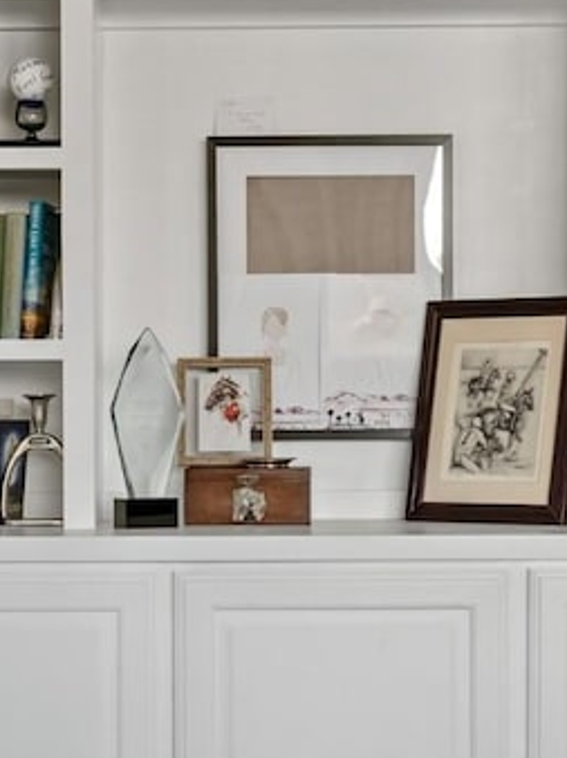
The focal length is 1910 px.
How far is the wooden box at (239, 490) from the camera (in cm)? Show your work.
Edge pixels: (182, 494), (311, 494)
Actual size ≈ 21.7 cm
Size in pixels = 311 − 182 = 129 px
Distance = focal length × actual size ÷ size in pixels = 1910 × 21.7 ÷ 129 = 321.3 cm
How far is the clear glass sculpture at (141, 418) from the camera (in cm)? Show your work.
Edge pixels: (147, 329), (147, 529)
Actual size ≈ 34.8 cm
Size in pixels = 529 − 329 = 200 px
Distance = focal length × actual size ÷ size in pixels = 1910 × 34.8 ÷ 200 = 332.3 cm
